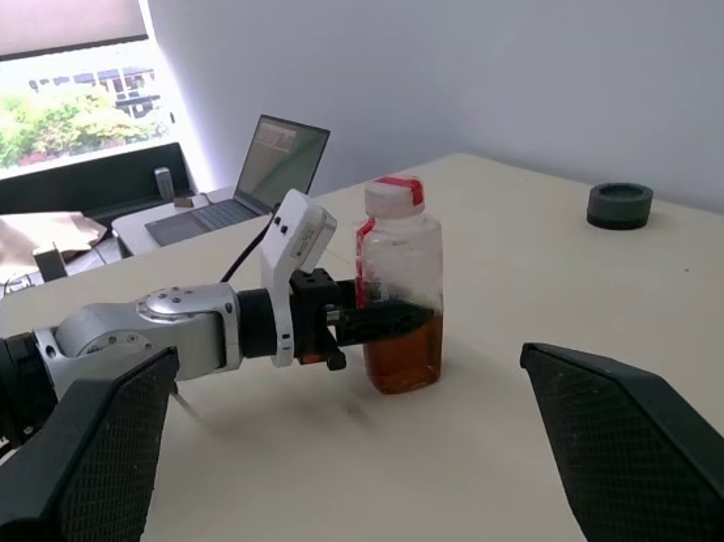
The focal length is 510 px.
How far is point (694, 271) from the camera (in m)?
0.478
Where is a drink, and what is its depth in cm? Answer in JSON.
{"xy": [403, 359], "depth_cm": 37.5}
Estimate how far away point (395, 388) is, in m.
0.388
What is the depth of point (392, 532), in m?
0.298
